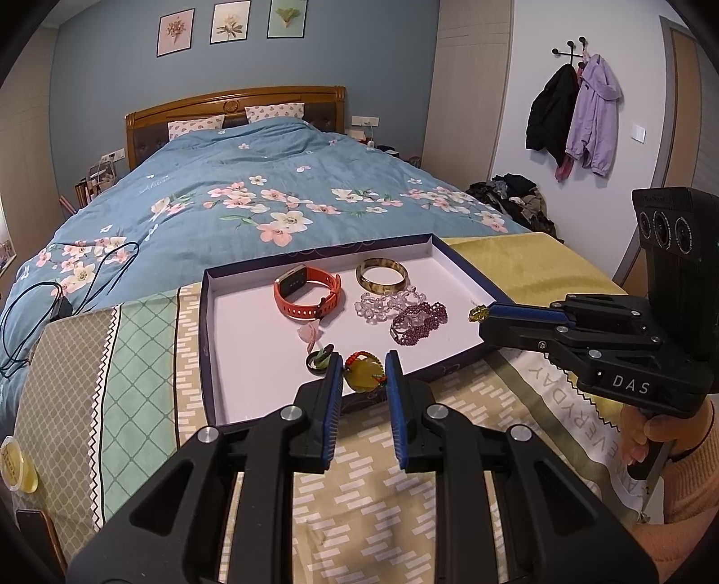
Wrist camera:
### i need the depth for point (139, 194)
28.8 inches

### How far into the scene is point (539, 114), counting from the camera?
45.4 inches

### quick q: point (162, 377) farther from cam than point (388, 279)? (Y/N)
N

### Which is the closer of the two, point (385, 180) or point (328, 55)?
point (385, 180)

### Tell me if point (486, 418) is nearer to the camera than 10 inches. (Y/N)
Y

